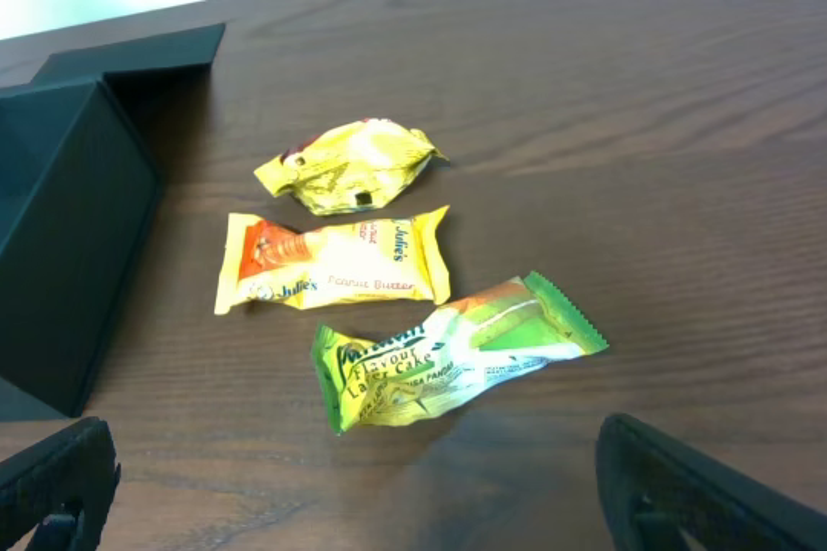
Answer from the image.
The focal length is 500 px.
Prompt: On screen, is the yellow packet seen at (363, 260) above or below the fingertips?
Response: above

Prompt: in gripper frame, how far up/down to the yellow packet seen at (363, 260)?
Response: down: 27mm

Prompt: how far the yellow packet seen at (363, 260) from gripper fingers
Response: 161mm

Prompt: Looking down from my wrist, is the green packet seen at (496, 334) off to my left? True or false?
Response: false

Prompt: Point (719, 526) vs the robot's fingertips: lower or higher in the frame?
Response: lower

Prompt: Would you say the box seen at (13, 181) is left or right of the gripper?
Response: left

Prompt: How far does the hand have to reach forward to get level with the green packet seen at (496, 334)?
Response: 108mm

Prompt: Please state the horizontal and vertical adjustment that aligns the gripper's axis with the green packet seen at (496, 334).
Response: right: 62mm / down: 39mm

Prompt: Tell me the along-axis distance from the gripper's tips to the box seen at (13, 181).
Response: 277mm

